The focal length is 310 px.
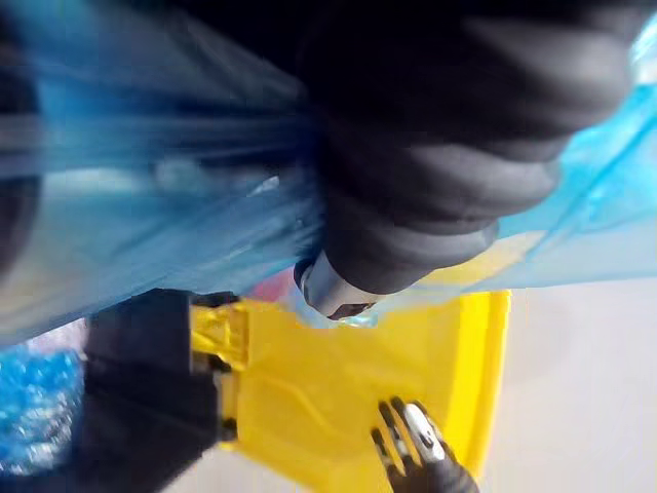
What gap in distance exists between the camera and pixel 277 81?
0.08 metres

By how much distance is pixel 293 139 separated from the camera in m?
0.09

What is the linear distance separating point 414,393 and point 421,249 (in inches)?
11.26

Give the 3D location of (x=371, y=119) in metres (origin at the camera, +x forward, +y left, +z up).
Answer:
(0.062, -0.007, 0.028)

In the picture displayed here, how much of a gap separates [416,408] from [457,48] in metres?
0.32

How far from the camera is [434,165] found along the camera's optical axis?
0.205ft

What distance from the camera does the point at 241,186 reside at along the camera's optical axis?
0.10 m

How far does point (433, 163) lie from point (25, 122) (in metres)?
0.08

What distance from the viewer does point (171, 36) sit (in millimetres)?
66

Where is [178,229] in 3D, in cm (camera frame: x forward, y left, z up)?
(9.3, 4.7, 0.8)

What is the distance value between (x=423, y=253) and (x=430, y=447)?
27.4cm

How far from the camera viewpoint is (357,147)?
68 millimetres

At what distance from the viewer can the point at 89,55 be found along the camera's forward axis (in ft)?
0.20

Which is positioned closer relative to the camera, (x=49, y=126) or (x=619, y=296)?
(x=49, y=126)

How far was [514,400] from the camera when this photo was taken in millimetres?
312

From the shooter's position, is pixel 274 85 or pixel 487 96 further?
pixel 274 85

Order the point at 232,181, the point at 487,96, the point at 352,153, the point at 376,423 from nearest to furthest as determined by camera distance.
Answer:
the point at 487,96
the point at 352,153
the point at 232,181
the point at 376,423
